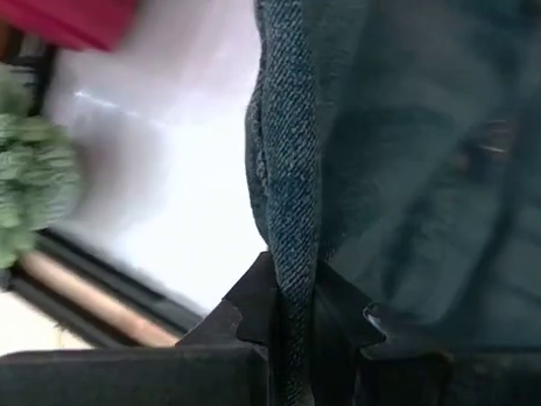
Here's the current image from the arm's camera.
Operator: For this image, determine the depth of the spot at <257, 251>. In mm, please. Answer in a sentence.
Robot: The range from the camera to the spot at <257, 251> is 317 mm.
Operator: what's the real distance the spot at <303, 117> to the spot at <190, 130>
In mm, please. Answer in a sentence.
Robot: The distance from the spot at <303, 117> to the spot at <190, 130> is 268 mm.
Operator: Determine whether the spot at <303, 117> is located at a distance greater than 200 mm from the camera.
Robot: No
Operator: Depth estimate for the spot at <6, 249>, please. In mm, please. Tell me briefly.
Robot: The depth of the spot at <6, 249> is 281 mm.
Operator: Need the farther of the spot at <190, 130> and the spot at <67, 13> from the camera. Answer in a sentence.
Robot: As for the spot at <190, 130> and the spot at <67, 13>, the farther away is the spot at <190, 130>.
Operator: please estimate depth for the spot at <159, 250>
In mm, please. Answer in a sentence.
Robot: The spot at <159, 250> has a depth from the camera of 347 mm.
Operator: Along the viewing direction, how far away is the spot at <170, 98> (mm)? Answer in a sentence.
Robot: Along the camera's viewing axis, the spot at <170, 98> is 339 mm out.
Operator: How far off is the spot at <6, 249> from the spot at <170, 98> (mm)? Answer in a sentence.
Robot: The estimated distance from the spot at <6, 249> to the spot at <170, 98> is 183 mm.
